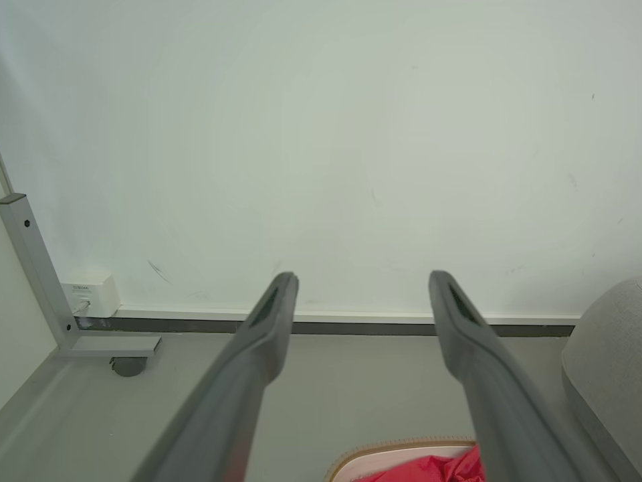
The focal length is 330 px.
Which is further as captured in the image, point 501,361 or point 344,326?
point 344,326

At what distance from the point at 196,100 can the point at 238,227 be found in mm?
248

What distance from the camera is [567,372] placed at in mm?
571

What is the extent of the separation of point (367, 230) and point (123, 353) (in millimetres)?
559

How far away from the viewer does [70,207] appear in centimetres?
70.1

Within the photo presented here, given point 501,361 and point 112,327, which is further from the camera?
point 112,327

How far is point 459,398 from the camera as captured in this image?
65.1 centimetres

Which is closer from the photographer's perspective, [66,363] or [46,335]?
[46,335]

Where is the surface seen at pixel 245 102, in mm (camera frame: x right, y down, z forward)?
(-133, -246, 605)

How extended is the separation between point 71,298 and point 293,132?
1.967 ft

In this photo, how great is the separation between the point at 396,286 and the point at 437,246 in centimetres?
13.7

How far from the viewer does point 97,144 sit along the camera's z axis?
647 millimetres

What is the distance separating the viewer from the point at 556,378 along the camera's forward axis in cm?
68.5

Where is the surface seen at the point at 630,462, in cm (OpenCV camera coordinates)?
(47.8, 34.5, 41.9)

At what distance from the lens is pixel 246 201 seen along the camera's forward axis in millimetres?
683

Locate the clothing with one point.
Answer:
[435,468]

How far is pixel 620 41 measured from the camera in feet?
1.714

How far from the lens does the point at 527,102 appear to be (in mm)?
577
